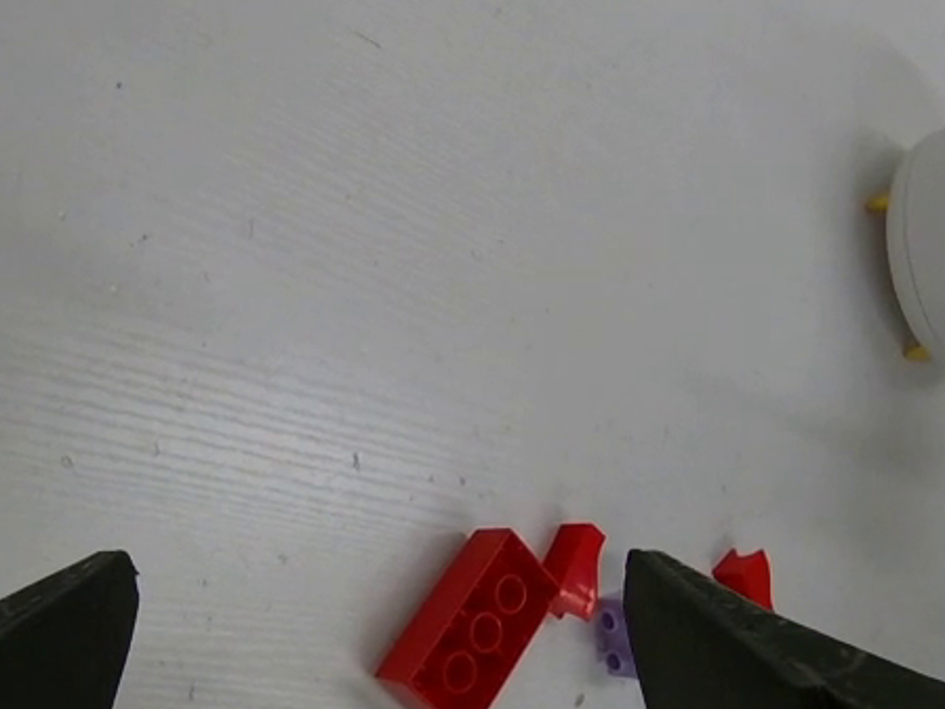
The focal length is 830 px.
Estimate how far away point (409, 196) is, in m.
0.289
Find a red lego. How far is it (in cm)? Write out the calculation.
Pixel: (449, 665)
Opposite edges: (426, 600), (518, 659)
Apparent span = sqrt((518 - 426)**2 + (659 - 600)**2) = 109 px
True span ~ 3.6 cm
Depth = focal length * true span / apparent span = 830 * 3.6 / 109 = 27.4 cm
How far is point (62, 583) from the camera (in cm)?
12.5
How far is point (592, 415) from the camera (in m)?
0.330
